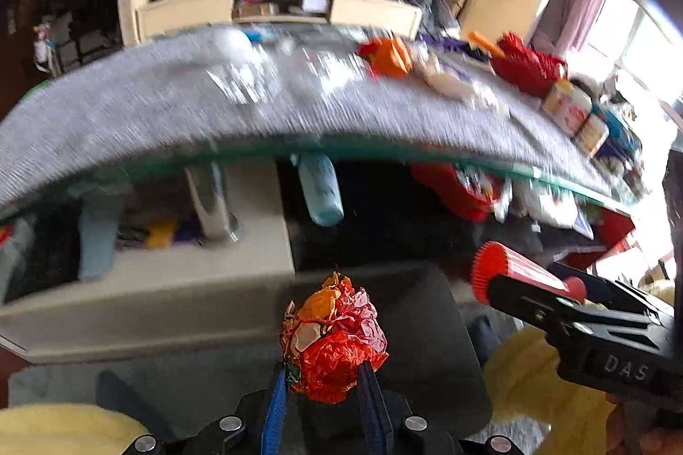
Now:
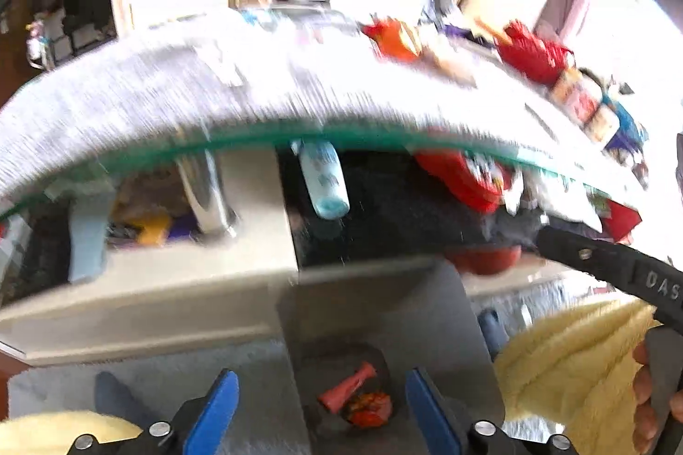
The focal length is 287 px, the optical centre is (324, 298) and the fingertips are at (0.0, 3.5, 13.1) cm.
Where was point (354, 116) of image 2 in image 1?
[348, 132]
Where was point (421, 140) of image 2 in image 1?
[413, 153]
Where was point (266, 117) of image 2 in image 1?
[268, 133]
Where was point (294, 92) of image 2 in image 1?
[292, 110]
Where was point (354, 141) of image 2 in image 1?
[350, 154]
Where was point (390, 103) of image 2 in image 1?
[383, 119]
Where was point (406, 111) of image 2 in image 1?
[398, 127]
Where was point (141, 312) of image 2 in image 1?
[146, 311]
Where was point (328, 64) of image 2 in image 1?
[324, 83]
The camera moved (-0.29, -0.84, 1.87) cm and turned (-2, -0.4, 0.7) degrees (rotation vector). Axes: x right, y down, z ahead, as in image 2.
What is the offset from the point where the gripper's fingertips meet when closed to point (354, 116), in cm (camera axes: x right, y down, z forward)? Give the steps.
Same point in image 1: (348, 132)
Lens distortion: too large to triangulate
Depth: about 12.6 cm
Right of the camera: about 1.5 cm
Down from the camera: about -9.4 cm
Offset = (right, down, depth) - fingertips = (1.5, -9.4, 12.6) - (0.0, 3.5, 13.1) = (1.5, -12.9, -0.5) cm
Between the fingers? no
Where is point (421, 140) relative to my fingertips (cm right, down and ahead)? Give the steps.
Same point in image 1: (413, 153)
Lens distortion: too large to triangulate
Depth: about 13.8 cm
Right of the camera: about 5.5 cm
Down from the camera: about -9.0 cm
Offset = (right, down, depth) - fingertips = (5.5, -9.0, 13.8) - (0.0, 3.5, 13.1) = (5.5, -12.5, 0.7) cm
Between the fingers? no
